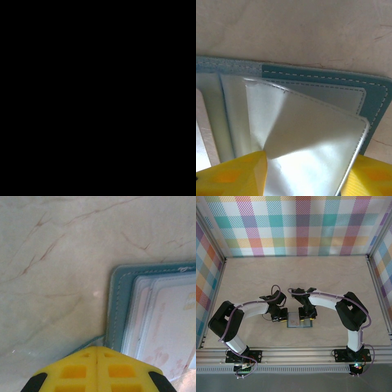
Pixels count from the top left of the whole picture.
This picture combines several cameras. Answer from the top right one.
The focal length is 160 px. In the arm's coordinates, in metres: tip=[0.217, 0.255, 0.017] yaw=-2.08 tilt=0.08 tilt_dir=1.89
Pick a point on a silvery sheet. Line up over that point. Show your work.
Silvery sheet: pixel (308, 130)
Where the gripper would land: (301, 159)
Error right in the image ≈ 0.004 m
Error up in the image ≈ 0.025 m
Image right, in the arm's axes = (cos(yaw), sin(yaw)) = (cos(-2.08), sin(-2.08)) = (-0.487, -0.873)
Image up, in the arm's axes = (-sin(yaw), cos(yaw)) = (0.873, -0.487)
Move = error right × image right + error up × image up = 0.004 × (-0.487, -0.873) + 0.025 × (0.873, -0.487) = (0.020, -0.016) m
Goal = tip + move = (0.217, 0.255) + (0.020, -0.016) = (0.237, 0.239) m
Length of the move = √(0.020² + (-0.016)²) = 0.026 m
Lined up to begin with (within 0.02 m)? 0.026 ≥ 0.02, so no
